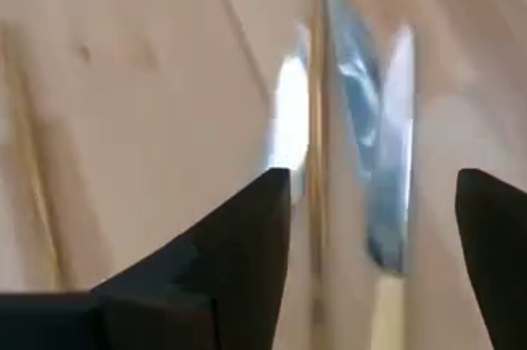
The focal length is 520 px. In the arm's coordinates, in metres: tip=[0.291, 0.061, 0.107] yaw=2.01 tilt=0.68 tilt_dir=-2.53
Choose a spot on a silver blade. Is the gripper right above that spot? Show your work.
Silver blade: pixel (389, 187)
Going straight down, the gripper lands at: (389, 228)
Gap right in the image ≈ 0.000 m
Gap up in the image ≈ 0.017 m
Image right, in the arm's axes = (cos(yaw), sin(yaw)) = (cos(2.01), sin(2.01)) = (-0.425, 0.905)
Image up, in the arm's axes = (-sin(yaw), cos(yaw)) = (-0.905, -0.425)
Move = gap right · image right + gap up · image up = 0.000 · (-0.425, 0.905) + 0.017 · (-0.905, -0.425) = (-0.015, -0.007) m
Goal = tip + move = (0.291, 0.061) + (-0.015, -0.007) = (0.276, 0.054) m
Distance to move = √((-0.015)² + (-0.007)²) = 0.017 m
Lined up (within 0.02 m)? 0.017 < 0.02, so yes
